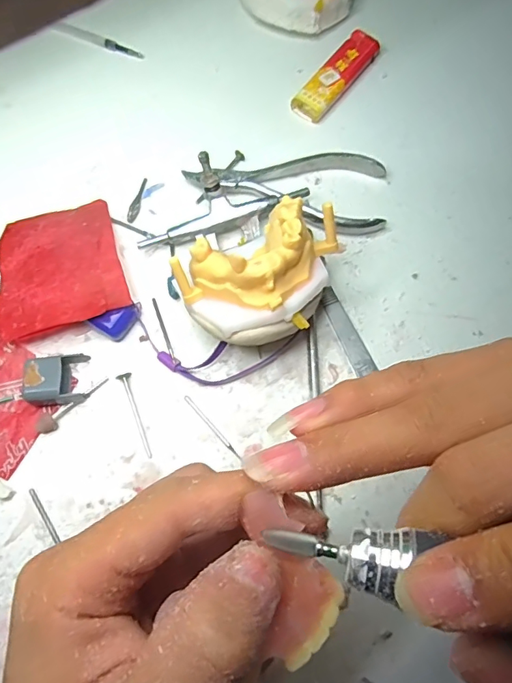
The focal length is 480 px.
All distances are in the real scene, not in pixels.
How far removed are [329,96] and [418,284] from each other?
13.9 cm

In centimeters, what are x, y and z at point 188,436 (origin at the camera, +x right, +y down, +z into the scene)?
(-3.5, 4.9, 24.5)

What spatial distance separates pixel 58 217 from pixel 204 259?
0.11 metres

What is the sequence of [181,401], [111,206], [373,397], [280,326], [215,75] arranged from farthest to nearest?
[215,75]
[111,206]
[181,401]
[280,326]
[373,397]

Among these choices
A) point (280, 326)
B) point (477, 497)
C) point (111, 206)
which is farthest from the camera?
point (111, 206)

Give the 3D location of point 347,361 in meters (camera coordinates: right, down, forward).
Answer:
(0.050, 0.011, 0.263)

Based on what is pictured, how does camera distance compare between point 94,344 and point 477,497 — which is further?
point 94,344

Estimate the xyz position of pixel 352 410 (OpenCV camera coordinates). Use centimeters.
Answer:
(2.7, 1.9, 13.4)

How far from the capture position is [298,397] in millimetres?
253

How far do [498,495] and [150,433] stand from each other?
6.93 inches

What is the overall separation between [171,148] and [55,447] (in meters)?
0.19

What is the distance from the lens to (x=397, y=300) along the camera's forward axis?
0.28m

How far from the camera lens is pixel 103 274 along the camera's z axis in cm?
25.4

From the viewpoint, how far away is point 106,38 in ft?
1.08

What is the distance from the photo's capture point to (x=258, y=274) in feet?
0.68

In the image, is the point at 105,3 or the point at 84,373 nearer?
the point at 84,373

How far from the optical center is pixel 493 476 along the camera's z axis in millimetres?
108

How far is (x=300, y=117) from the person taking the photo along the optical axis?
31.6 cm

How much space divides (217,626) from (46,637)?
45 millimetres

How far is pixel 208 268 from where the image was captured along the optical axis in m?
0.22

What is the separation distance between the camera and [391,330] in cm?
27.1

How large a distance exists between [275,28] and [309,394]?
0.26 metres

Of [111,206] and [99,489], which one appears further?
[111,206]
